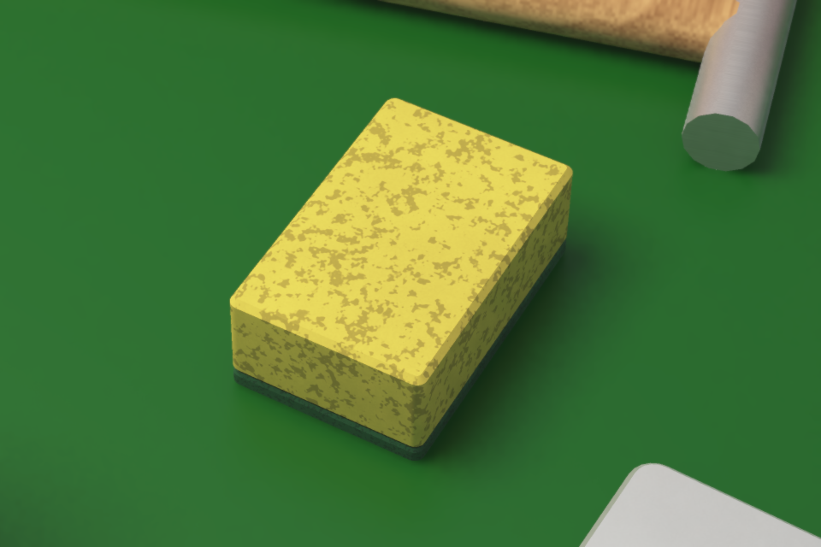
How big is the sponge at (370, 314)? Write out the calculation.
Physical size ≈ 11.1 cm
Opposite edges: (303, 412), (493, 136)
Size in pixels = sqrt((493 - 303)^2 + (412 - 136)^2) = 335 px
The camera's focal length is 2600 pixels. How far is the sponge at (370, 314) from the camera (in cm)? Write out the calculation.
Distance from the camera = focal length * physical size / size in pixels = 2600 * 11.1 / 335 = 86.1 cm
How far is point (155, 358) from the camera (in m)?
0.830
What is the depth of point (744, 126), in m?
0.873
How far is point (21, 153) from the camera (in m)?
0.890
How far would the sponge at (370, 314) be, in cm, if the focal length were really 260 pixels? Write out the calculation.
Distance from the camera = focal length * physical size / size in pixels = 260 * 11.1 / 335 = 8.6 cm
